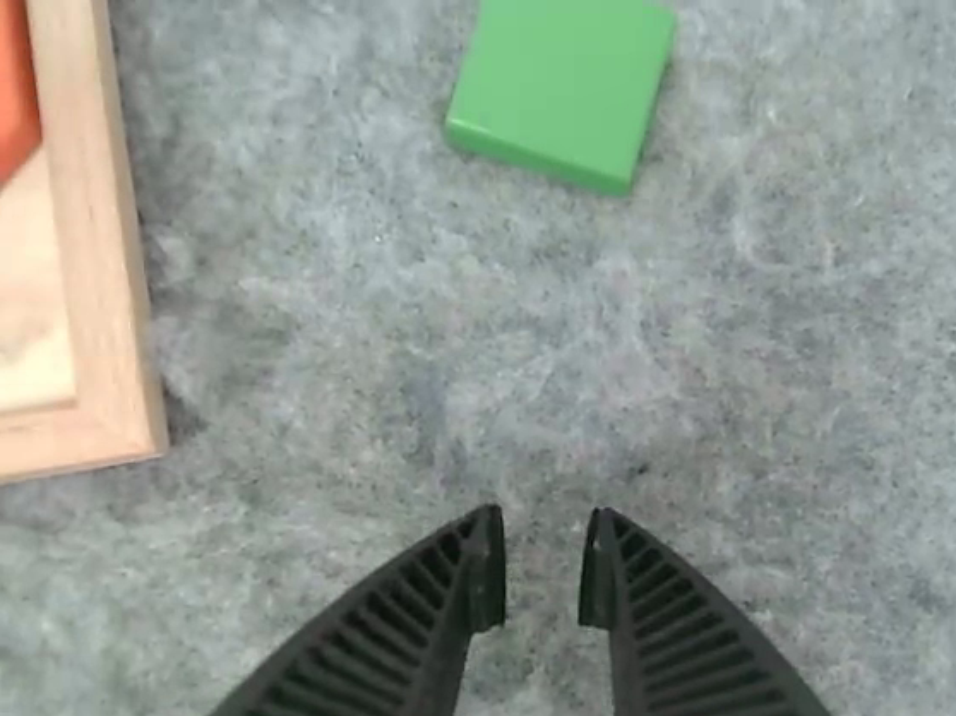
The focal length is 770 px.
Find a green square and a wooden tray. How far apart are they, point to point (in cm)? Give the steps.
Green square: pixel (564, 77), depth ≈ 14.3 cm
Wooden tray: pixel (100, 257), depth ≈ 13.2 cm
Offset across the image ≈ 8.7 cm
Depth offset = 14.3 − 13.2 = 1.1 cm
Straight-line distance = √(offset across the image² + depth offset²) = √(8.7² + 1.1²) = 8.8 cm
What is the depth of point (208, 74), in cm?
14.4
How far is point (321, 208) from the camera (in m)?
0.145
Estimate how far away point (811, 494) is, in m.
0.154
